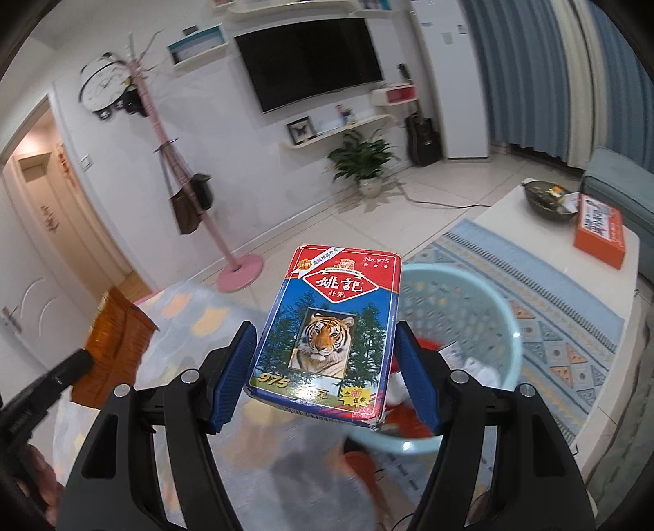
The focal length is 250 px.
Q1. Verify: point (189, 300) has smaller depth from the camera than point (450, 427). Answer in JSON.
A1. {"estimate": false}

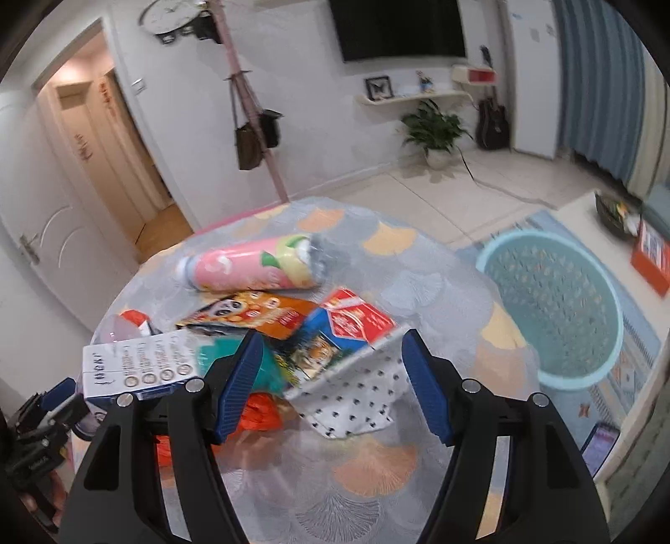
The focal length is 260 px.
Q2. Verify: point (143, 172) has smaller depth from the camera than point (296, 454). Answer in JSON.
A2. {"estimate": false}

